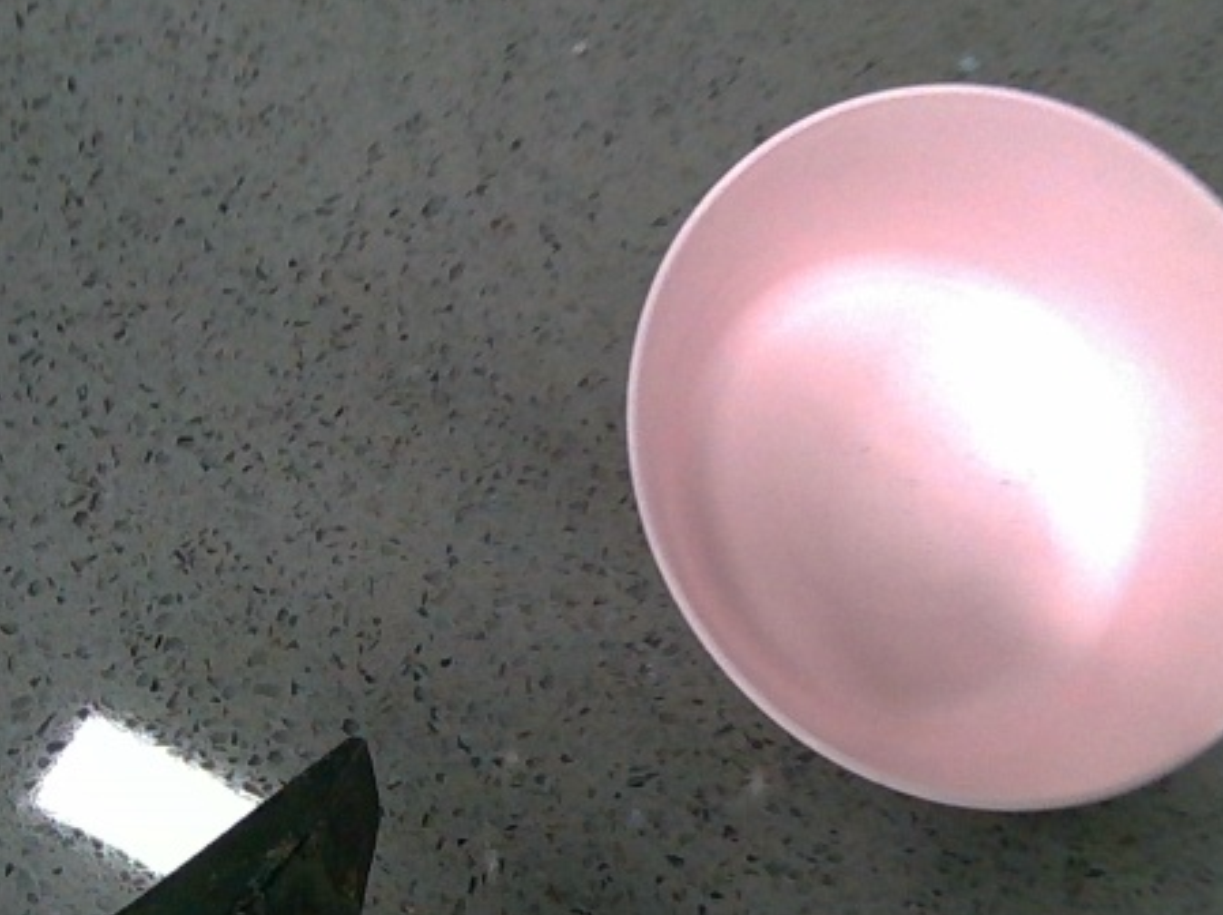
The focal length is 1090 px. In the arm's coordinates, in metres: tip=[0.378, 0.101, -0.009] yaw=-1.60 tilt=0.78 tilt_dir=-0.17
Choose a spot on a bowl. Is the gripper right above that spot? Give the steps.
Bowl: pixel (981, 450)
Going straight down, the gripper lands at: (675, 783)
Gap right in the image ≈ 0.060 m
Gap up in the image ≈ 0.066 m
Image right, in the arm's axes = (cos(yaw), sin(yaw)) = (cos(-1.60), sin(-1.60)) = (-0.029, -1.000)
Image up, in the arm's axes = (-sin(yaw), cos(yaw)) = (1.000, -0.029)
Move = gap right × image right + gap up × image up = 0.060 × (-0.029, -1.000) + 0.066 × (1.000, -0.029) = (0.064, -0.062) m
Target = tip + move = (0.378, 0.101) + (0.064, -0.062) = (0.442, 0.039) m
Distance to move = √(0.064² + (-0.062)²) = 0.089 m
Lined up (within 0.02 m)? 0.089 ≥ 0.02, so no
